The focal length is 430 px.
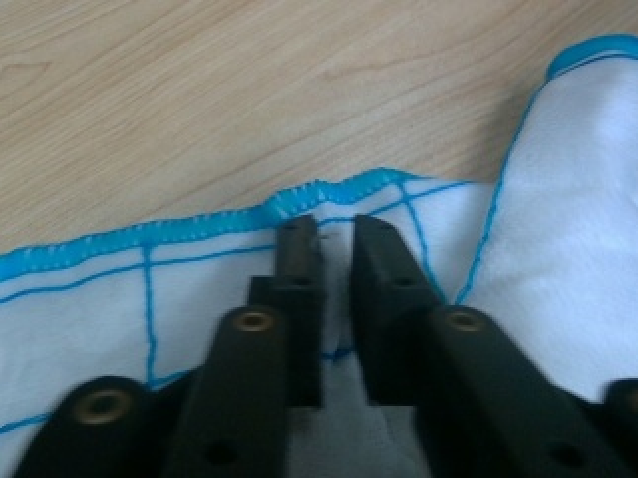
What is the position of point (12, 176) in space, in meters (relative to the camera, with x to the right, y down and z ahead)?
(-0.088, -0.018, 0.118)

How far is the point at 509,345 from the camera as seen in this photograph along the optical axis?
0.064 metres

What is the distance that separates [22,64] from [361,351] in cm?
13.6

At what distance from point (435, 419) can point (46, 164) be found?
120mm

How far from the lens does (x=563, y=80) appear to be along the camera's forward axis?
10.0 cm

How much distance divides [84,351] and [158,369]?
0.017 m

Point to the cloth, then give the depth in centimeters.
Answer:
(70, 299), 9.3 centimeters

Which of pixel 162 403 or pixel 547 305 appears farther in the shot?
pixel 547 305

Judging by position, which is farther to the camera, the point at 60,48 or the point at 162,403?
the point at 60,48

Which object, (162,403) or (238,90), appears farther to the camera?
(238,90)

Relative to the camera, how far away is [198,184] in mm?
120

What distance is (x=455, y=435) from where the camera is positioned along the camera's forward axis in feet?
0.194

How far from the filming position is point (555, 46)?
0.466 feet

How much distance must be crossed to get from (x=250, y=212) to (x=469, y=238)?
54 millimetres

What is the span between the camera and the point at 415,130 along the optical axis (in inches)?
5.09

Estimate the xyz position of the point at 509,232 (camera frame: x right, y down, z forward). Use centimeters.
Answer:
(4.0, -0.1, 9.3)

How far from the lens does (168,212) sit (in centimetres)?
11.7

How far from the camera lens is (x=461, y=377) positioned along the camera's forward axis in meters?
0.058
